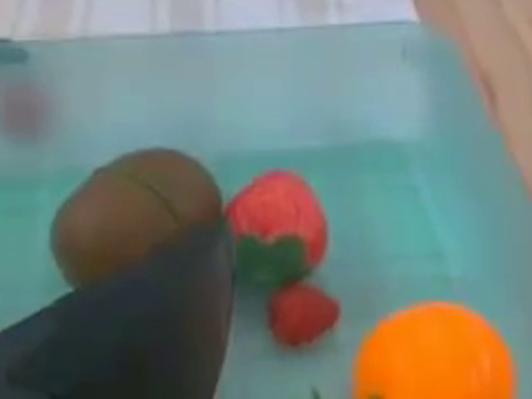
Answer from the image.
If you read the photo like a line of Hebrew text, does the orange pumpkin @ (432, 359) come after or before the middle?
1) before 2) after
1
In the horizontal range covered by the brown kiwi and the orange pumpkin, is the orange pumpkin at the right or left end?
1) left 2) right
2
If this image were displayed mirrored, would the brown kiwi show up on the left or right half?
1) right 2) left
1
